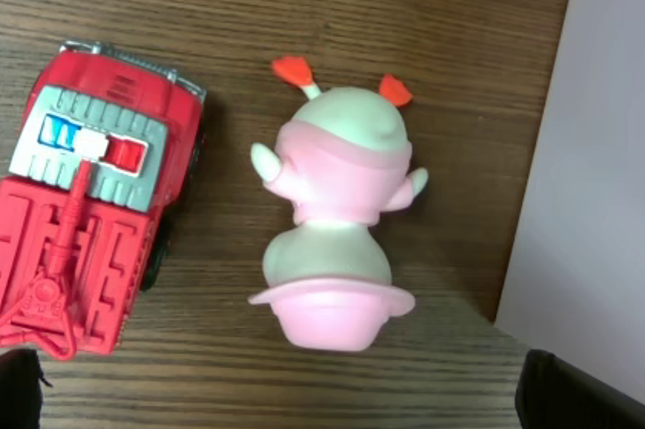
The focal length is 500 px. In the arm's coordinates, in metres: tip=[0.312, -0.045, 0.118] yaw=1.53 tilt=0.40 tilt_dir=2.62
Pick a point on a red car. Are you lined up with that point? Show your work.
Red car: pixel (75, 233)
Where the gripper would land: (223, 244)
Error right in the image ≈ -0.048 m
Error up in the image ≈ 0.018 m
Image right, in the arm's axes = (cos(yaw), sin(yaw)) = (cos(1.53), sin(1.53)) = (0.041, 0.999)
Image up, in the arm's axes = (-sin(yaw), cos(yaw)) = (-0.999, 0.041)
Move = error right × image right + error up × image up = -0.048 × (0.041, 0.999) + 0.018 × (-0.999, 0.041) = (-0.020, -0.047) m
Target = tip + move = (0.312, -0.045) + (-0.020, -0.047) = (0.292, -0.092) m
Distance to move = √((-0.020)² + (-0.047)²) = 0.051 m
Lined up (within 0.02 m)? 0.051 ≥ 0.02, so no
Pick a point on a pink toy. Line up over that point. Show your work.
Pink toy: pixel (334, 167)
Where the gripper would land: (223, 244)
Error right in the image ≈ 0.039 m
Error up in the image ≈ 0.037 m
Image right, in the arm's axes = (cos(yaw), sin(yaw)) = (cos(1.53), sin(1.53)) = (0.041, 0.999)
Image up, in the arm's axes = (-sin(yaw), cos(yaw)) = (-0.999, 0.041)
Move = error right × image right + error up × image up = 0.039 × (0.041, 0.999) + 0.037 × (-0.999, 0.041) = (-0.035, 0.040) m
Target = tip + move = (0.312, -0.045) + (-0.035, 0.040) = (0.277, -0.005) m
Distance to move = √((-0.035)² + 0.040²) = 0.053 m
Already lined up (within 0.02 m)? 0.053 ≥ 0.02, so no
